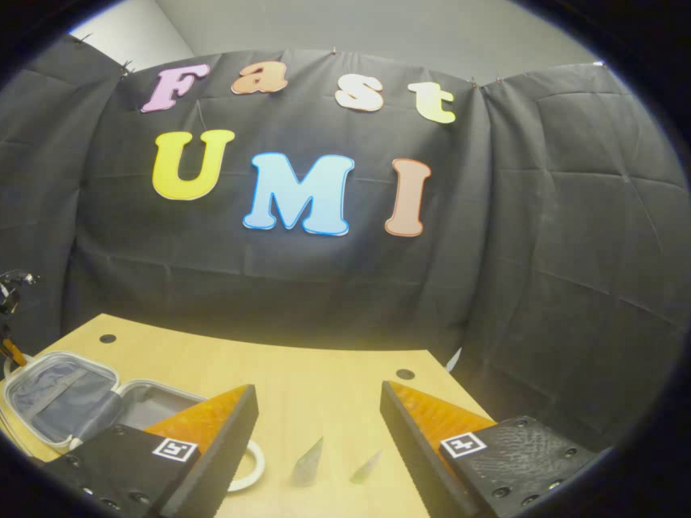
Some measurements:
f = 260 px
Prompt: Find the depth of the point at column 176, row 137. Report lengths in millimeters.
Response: 739 millimetres.

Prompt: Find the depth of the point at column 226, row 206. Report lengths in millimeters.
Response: 810 millimetres.

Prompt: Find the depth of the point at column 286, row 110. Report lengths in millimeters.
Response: 815 millimetres.

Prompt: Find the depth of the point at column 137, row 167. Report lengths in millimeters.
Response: 715 millimetres.

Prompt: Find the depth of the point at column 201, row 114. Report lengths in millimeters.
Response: 759 millimetres.

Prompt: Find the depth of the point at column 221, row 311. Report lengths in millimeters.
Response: 825 millimetres.

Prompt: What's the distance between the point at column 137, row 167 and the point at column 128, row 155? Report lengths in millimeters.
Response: 104 millimetres.

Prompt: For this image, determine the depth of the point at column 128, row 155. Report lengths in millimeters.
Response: 698 millimetres.

